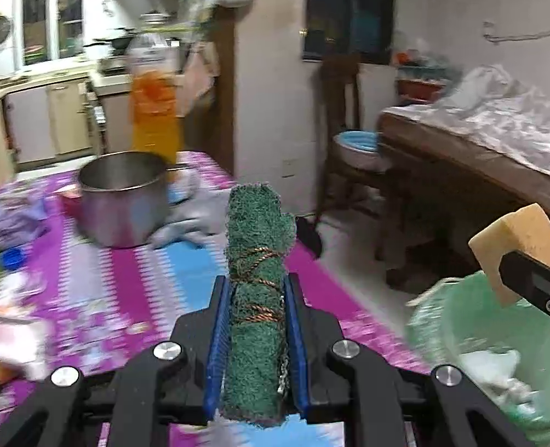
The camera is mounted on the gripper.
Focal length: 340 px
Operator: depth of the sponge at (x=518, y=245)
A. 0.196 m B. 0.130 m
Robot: B
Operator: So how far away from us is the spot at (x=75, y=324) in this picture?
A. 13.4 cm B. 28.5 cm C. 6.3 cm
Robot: B
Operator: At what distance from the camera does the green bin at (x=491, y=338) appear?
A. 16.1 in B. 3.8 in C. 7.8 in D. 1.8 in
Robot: A
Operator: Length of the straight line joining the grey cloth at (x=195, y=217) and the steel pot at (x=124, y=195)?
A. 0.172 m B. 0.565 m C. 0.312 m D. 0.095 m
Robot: D
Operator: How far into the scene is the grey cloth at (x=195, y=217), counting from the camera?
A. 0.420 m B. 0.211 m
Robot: A
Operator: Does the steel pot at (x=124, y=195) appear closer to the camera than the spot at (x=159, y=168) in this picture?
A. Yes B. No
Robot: A
